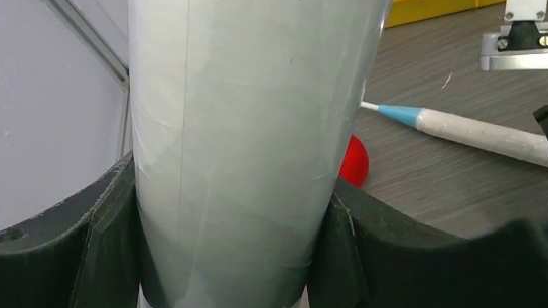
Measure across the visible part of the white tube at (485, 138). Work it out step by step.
True size ≈ 2.5 cm
Edge pixels: (483, 149), (490, 123)
Size in the image = √((490 − 483)² + (149 − 123)²) = 27 px
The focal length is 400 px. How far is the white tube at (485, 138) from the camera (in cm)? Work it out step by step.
Depth = focal length × true size ÷ size in the image = 400 × 2.5 ÷ 27 = 37.0 cm
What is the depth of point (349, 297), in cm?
8.0
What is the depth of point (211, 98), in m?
0.074
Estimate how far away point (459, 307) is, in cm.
4.5
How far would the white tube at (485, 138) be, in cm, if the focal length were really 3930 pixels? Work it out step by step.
Depth = focal length × true size ÷ size in the image = 3930 × 2.5 ÷ 27 = 363.9 cm
